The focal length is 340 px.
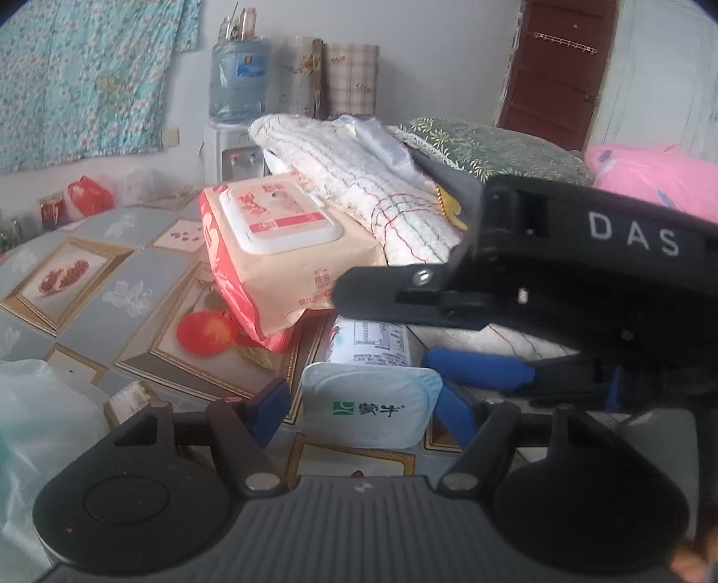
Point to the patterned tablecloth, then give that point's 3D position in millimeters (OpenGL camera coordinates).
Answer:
[103,287], at (-231, 16, -235)

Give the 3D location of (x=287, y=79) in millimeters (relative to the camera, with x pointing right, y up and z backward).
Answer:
(-366, 1099, -1342)

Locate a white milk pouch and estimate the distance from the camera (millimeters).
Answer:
(368, 404), 139 millimeters

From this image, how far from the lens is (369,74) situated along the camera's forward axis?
141.4cm

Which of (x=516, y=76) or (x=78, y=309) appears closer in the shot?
(x=78, y=309)

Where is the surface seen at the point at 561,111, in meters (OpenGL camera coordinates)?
(1.423, 1.393, -1.815)

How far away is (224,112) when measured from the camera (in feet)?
4.038

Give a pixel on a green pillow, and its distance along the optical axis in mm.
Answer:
[494,148], 464 mm

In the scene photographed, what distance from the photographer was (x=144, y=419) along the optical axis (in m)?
0.076

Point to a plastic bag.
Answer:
(41,404)

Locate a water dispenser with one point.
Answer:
[238,81]

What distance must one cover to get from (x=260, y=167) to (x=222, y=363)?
4.828 feet

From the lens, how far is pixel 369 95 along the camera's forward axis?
4.913 feet

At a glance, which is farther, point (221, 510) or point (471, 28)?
point (471, 28)

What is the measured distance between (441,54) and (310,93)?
1.010m

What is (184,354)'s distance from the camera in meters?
0.201

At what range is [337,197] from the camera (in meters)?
0.270

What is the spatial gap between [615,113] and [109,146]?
293.8 cm

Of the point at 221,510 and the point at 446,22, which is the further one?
the point at 446,22

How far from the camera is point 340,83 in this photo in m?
1.414

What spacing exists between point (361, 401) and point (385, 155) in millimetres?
306

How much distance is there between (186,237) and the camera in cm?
31.1

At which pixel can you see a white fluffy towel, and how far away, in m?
(373, 189), 0.263 m
